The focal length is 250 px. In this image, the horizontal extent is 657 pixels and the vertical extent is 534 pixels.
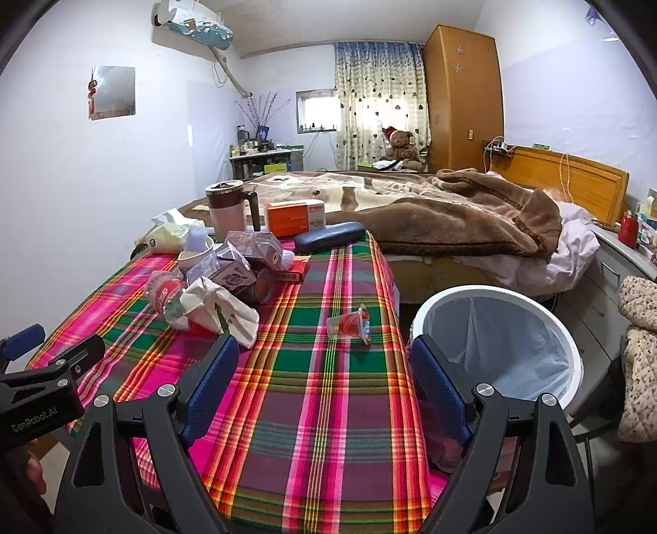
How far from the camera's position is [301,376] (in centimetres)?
22.7

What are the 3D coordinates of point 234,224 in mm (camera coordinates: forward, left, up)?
(515, 190, 103)

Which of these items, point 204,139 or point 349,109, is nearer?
point 204,139

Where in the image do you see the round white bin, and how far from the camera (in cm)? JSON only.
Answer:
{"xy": [497, 341], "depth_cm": 32.4}

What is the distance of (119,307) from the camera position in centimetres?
32.9

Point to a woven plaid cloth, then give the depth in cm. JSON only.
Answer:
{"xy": [329, 411], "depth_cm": 19.0}

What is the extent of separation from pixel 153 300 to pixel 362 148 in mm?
2732

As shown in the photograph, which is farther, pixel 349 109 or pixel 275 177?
pixel 349 109

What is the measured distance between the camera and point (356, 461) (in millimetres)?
147

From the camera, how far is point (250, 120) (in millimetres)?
2534

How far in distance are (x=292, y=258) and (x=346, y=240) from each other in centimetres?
15.3

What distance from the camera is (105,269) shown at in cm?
111.1

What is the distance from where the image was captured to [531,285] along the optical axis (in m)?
0.563

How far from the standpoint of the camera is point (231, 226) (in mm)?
515

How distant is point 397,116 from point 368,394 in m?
2.872

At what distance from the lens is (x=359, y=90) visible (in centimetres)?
221.1

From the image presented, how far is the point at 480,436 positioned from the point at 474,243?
731mm

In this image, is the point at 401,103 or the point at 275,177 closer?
the point at 275,177

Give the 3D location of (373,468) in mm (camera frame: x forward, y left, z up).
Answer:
(140, -37, -143)
